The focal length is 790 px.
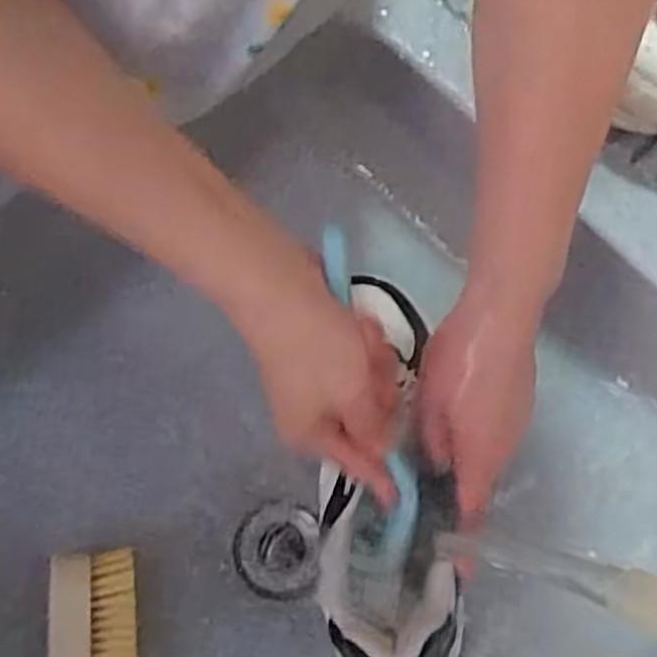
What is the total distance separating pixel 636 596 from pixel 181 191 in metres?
0.238

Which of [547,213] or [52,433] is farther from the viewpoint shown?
[52,433]

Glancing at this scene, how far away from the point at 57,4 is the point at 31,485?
33.0 cm

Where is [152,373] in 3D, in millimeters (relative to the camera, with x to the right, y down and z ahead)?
(-128, 33, 568)

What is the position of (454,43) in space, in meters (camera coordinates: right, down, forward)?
(0.082, -0.185, 0.527)

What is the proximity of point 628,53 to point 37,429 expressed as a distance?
1.389 ft

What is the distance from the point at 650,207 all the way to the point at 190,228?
0.305m

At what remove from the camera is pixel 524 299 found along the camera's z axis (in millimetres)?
404

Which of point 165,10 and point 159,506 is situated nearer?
point 165,10

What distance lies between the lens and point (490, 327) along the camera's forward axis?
16.16 inches

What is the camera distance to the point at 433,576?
44.8 cm

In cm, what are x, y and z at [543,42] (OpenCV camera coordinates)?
(9.3, -12.4, 35.5)

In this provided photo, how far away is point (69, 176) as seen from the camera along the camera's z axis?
31.9cm

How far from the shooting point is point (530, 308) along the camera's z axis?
16.04 inches

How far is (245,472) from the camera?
0.557 m

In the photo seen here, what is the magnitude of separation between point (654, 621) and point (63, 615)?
34.6cm

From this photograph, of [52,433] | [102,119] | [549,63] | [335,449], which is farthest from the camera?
[52,433]

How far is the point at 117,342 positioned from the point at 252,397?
0.105 meters

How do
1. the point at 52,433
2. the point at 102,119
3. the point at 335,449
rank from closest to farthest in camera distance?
the point at 102,119, the point at 335,449, the point at 52,433

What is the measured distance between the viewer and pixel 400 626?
433mm

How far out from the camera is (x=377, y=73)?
542 millimetres

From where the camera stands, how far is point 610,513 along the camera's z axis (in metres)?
0.529

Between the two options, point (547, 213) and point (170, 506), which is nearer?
point (547, 213)
